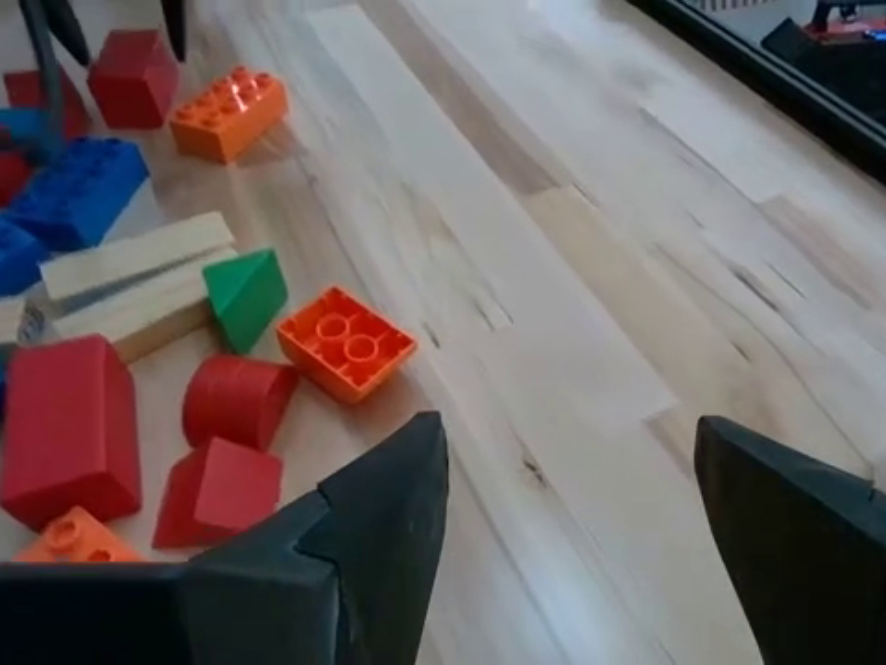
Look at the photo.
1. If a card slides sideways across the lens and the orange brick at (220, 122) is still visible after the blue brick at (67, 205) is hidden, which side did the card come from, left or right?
left
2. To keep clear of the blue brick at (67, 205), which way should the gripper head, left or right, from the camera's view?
right
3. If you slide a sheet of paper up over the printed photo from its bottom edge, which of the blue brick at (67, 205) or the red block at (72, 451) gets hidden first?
the red block
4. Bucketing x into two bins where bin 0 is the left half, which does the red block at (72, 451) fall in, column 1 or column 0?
column 0
